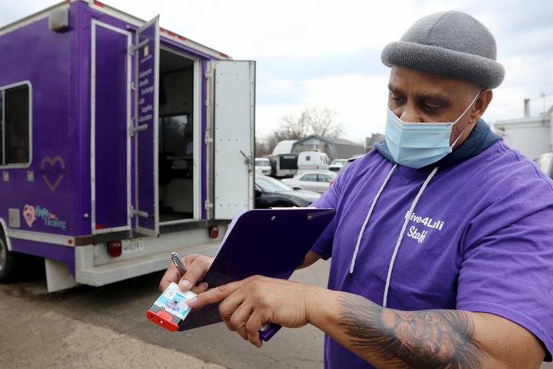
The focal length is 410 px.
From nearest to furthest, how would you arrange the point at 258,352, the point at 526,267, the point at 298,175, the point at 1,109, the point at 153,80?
1. the point at 526,267
2. the point at 258,352
3. the point at 153,80
4. the point at 1,109
5. the point at 298,175

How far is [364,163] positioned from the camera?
5.02ft

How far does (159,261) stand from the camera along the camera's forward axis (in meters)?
4.61

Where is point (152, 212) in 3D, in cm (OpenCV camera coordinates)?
(-133, 30, 437)

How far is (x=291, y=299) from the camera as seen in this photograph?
2.95 feet

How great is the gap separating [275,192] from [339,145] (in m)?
39.2

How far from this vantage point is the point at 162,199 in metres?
7.42

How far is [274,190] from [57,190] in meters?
5.51

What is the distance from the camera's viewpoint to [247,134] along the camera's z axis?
18.4 ft

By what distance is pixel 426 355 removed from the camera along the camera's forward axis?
0.83 metres

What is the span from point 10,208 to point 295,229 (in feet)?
16.0

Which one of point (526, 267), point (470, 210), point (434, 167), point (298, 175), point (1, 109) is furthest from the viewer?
point (298, 175)

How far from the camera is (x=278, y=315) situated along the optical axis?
90 centimetres

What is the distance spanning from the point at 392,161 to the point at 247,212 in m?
0.68

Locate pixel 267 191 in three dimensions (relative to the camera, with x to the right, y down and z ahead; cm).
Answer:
(-21, 15, 905)

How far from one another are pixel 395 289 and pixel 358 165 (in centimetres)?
56

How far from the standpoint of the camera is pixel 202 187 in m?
5.50

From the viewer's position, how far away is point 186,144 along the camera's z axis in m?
7.32

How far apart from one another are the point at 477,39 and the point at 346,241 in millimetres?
690

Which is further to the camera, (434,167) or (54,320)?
(54,320)

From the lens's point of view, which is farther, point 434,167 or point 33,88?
point 33,88

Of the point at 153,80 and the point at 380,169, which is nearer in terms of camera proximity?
the point at 380,169

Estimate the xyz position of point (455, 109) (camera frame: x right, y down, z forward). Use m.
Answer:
(0.51, -0.21, 1.16)
